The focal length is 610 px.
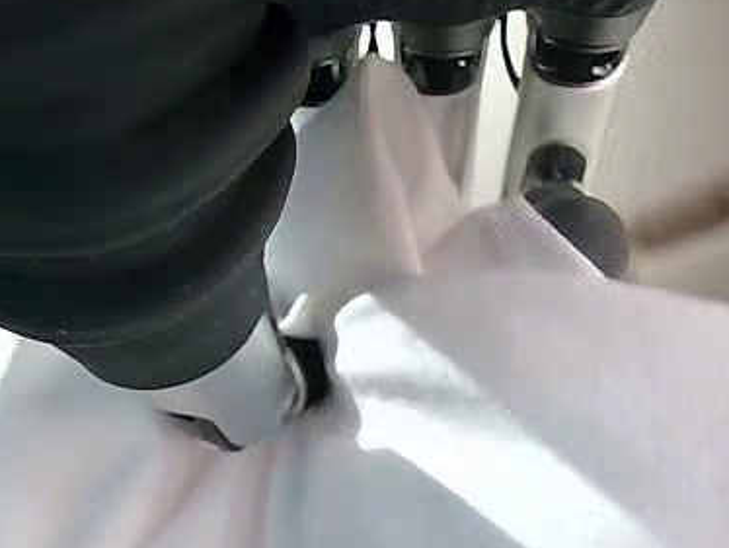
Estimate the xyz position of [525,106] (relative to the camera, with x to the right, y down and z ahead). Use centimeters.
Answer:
(3.2, -3.3, 13.6)

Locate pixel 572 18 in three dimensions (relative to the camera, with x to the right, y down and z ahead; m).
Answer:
(0.034, -0.041, 0.112)

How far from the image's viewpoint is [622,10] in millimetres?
110

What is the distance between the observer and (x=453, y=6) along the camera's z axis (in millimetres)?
99

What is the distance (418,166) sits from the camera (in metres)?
0.124

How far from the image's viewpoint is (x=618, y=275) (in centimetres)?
12.7

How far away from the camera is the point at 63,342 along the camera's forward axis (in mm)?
67

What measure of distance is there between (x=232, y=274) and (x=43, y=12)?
0.108 ft

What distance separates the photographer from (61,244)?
5.6cm

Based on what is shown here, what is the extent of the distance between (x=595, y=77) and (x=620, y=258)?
0.035 m

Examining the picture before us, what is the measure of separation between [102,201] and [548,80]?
3.88 inches

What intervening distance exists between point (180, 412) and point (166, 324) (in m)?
0.032

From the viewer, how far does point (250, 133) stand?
0.206ft

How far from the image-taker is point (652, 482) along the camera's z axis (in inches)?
3.45

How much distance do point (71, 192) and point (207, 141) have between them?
1.3cm

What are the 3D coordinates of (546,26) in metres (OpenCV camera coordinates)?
(0.031, -0.042, 0.117)

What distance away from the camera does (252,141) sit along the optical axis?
0.063 m

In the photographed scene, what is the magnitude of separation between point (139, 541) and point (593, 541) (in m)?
0.068
